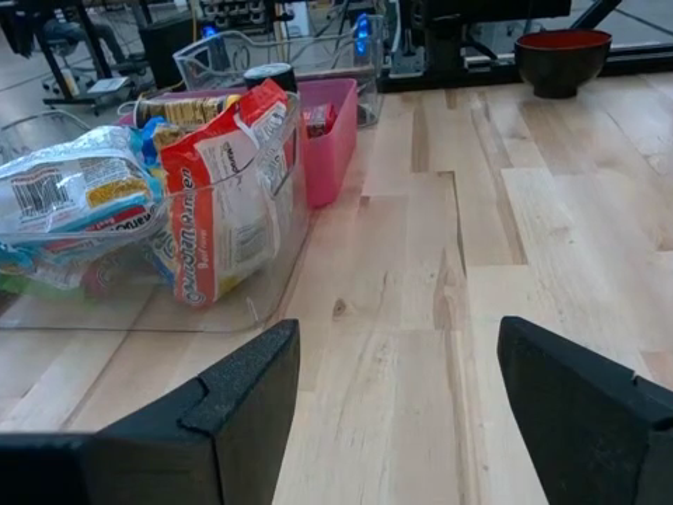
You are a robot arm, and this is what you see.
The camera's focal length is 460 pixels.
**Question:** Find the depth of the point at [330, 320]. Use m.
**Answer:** That's 0.293 m.

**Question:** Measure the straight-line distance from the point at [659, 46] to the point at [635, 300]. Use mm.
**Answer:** That's roughly 580 mm.

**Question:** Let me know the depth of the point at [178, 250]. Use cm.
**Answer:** That's 27.7 cm.

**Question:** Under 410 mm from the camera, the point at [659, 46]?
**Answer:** No

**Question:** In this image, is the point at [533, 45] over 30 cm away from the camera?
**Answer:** Yes

